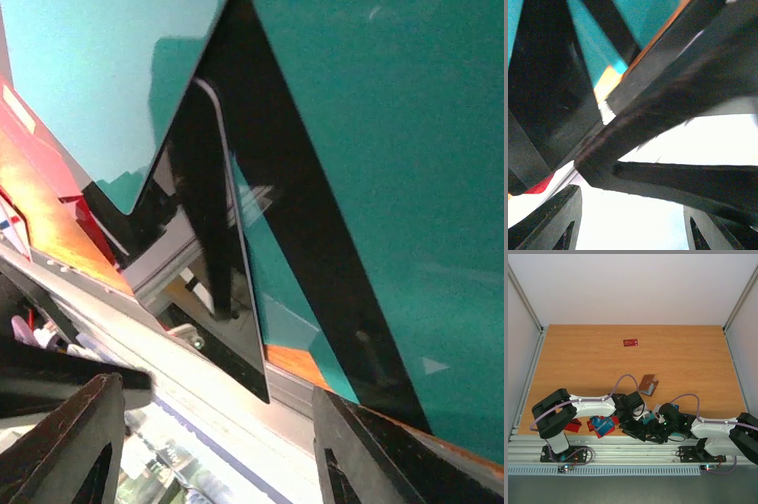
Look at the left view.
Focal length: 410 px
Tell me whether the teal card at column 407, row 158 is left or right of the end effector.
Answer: Right.
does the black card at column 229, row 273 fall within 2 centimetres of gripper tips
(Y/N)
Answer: N.
